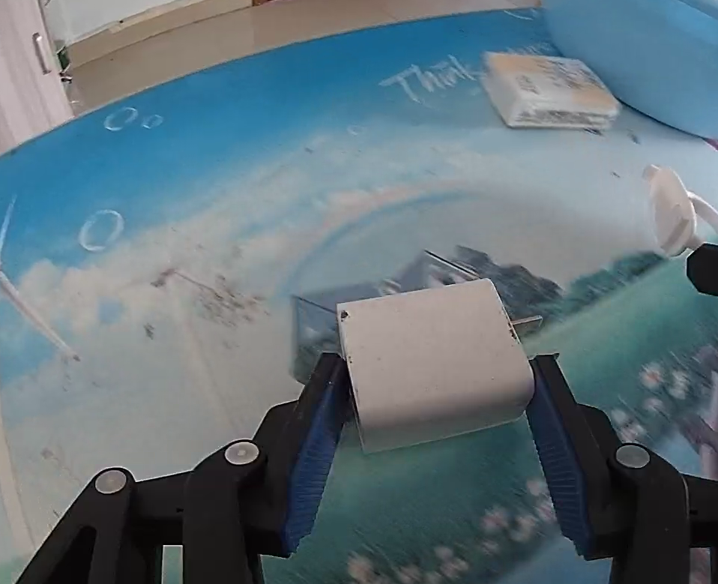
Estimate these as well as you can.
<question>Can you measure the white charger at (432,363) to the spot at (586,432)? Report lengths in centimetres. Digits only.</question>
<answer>4.1</answer>
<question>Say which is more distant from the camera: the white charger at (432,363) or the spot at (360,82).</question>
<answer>spot at (360,82)</answer>
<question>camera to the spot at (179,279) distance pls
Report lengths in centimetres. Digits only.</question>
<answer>15.8</answer>
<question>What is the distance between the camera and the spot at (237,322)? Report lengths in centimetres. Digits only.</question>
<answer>14.9</answer>
